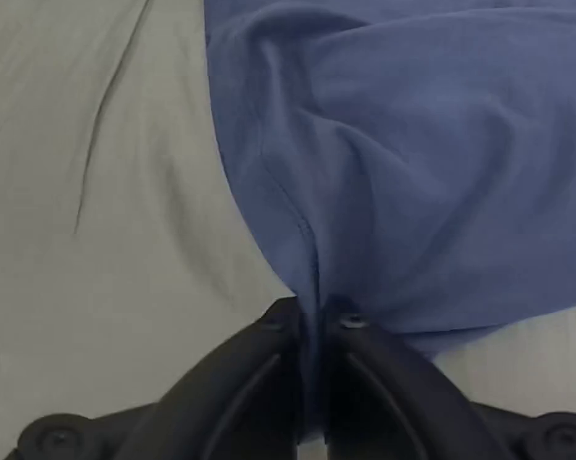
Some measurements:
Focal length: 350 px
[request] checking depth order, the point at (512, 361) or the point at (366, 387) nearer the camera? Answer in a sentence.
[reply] Of the two, the point at (512, 361) and the point at (366, 387), the one nearest the camera is the point at (366, 387).
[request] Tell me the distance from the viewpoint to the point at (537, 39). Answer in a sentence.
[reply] The distance between the lens and the point at (537, 39) is 141 millimeters.
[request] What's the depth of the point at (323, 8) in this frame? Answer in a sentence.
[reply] From the viewpoint of this photo, the point at (323, 8) is 155 millimeters away.
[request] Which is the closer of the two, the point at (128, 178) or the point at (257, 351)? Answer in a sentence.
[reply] Between the point at (128, 178) and the point at (257, 351), the one closer to the camera is the point at (257, 351).
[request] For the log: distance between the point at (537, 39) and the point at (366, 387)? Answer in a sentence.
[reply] The real-world distance between the point at (537, 39) and the point at (366, 387) is approximately 195 millimeters.
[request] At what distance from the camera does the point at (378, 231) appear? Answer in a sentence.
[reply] The image puts the point at (378, 231) at a depth of 122 millimeters.
